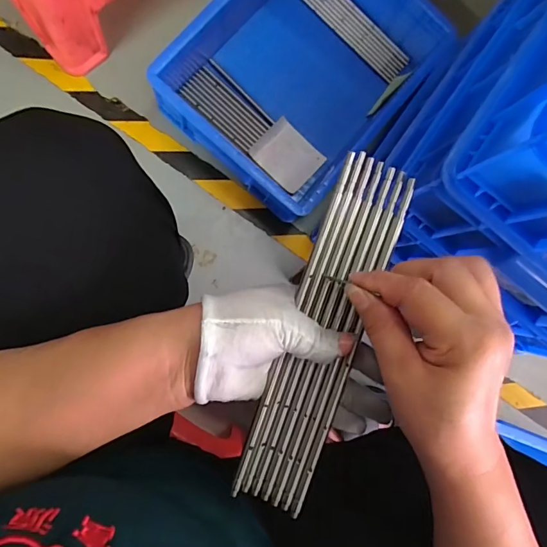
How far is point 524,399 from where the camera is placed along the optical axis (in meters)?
0.77

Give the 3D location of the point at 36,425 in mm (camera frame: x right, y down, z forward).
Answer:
(-136, 87, 236)

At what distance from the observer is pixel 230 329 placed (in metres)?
0.25

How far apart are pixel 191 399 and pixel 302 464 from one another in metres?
0.10

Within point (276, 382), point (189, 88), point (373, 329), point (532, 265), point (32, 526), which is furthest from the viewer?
point (189, 88)

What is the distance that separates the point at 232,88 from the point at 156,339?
55.7 cm

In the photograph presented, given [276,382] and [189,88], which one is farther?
[189,88]

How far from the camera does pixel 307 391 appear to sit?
294 millimetres

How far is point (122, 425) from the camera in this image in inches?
10.30

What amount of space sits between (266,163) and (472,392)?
0.54 metres

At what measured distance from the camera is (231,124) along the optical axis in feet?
2.25

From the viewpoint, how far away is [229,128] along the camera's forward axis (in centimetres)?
68.6

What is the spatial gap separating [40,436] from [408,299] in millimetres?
226

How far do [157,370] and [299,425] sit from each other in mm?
112

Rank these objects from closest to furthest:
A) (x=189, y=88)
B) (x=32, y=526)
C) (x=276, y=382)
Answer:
(x=32, y=526) < (x=276, y=382) < (x=189, y=88)

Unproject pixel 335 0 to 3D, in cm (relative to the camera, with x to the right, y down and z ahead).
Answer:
(10.8, -47.8, 72.1)

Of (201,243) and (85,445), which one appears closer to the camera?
(85,445)

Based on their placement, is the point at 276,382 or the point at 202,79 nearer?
the point at 276,382

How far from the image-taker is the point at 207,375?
9.96 inches

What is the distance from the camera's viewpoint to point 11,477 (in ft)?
0.80

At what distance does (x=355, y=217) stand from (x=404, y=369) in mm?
109

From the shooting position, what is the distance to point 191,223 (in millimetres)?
683

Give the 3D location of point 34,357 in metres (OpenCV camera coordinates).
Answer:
(-0.145, 0.051, 0.250)
